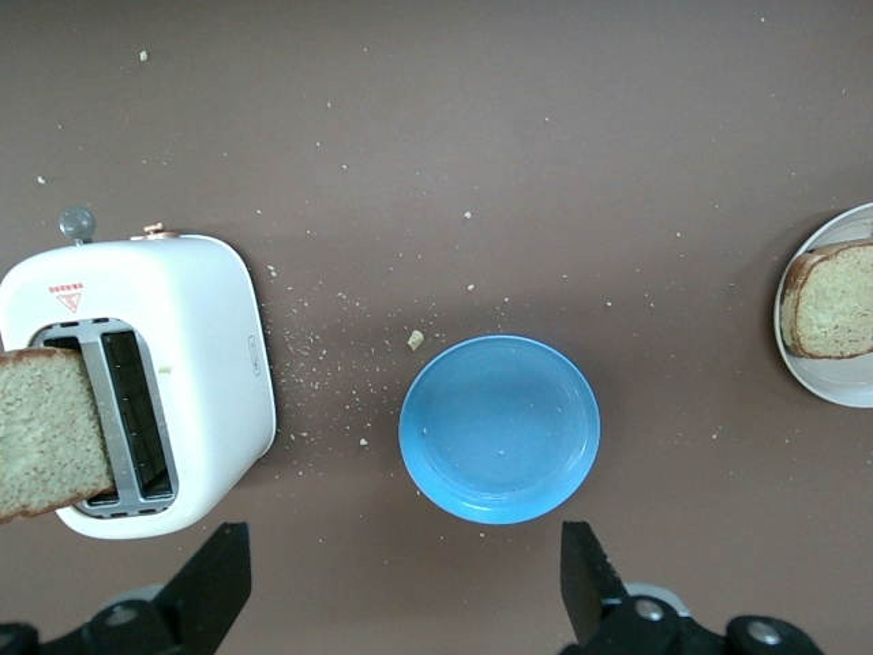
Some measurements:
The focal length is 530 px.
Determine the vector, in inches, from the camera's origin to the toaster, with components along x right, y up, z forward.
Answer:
(-7.8, 0.7, 14.4)
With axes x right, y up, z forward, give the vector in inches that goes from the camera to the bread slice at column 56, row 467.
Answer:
(-10.2, -3.5, 13.9)
